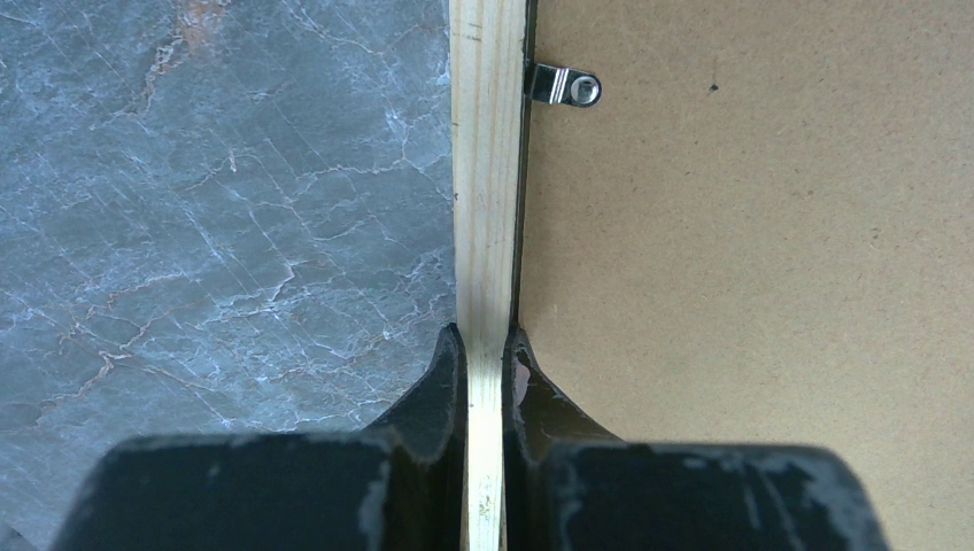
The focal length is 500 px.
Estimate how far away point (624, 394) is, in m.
0.172
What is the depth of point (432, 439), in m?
0.072
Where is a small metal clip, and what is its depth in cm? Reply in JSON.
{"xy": [556, 85], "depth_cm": 11.6}
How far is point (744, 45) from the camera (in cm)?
10.9
